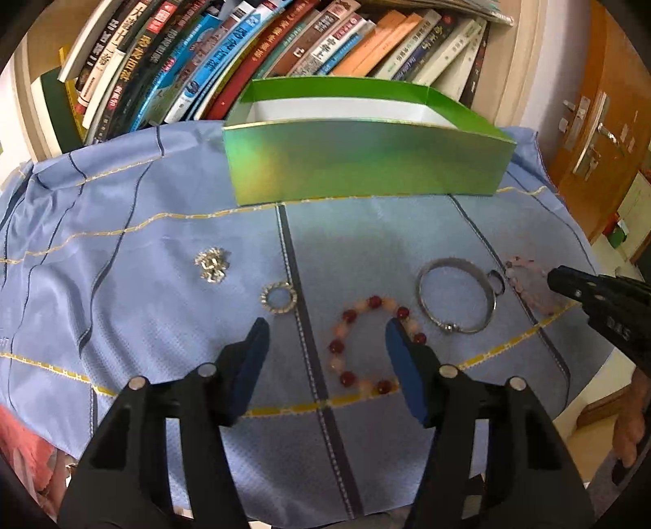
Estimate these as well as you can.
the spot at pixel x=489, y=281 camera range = 163 millimeters
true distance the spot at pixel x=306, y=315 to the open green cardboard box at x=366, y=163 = 127 millimeters
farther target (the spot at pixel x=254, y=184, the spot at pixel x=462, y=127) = The spot at pixel x=462, y=127
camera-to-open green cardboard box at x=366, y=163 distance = 189 millimeters
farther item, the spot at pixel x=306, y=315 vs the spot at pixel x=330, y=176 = The spot at pixel x=330, y=176
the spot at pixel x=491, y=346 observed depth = 131 millimeters
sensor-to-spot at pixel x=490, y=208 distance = 221 millimeters
